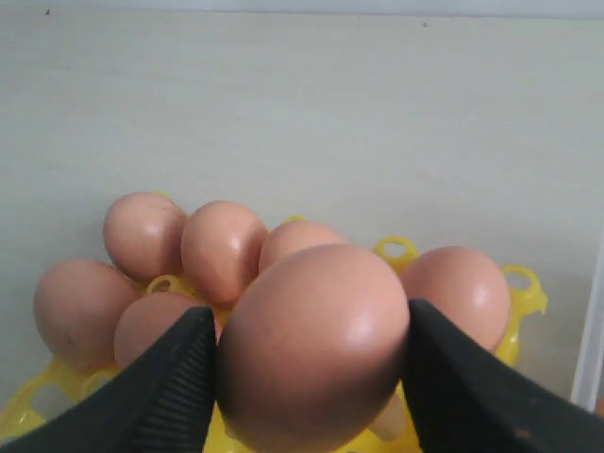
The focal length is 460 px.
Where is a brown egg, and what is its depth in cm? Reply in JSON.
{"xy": [311, 344], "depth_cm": 9.3}
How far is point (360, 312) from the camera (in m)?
0.096
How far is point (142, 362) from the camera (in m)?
0.089
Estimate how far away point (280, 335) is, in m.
0.095
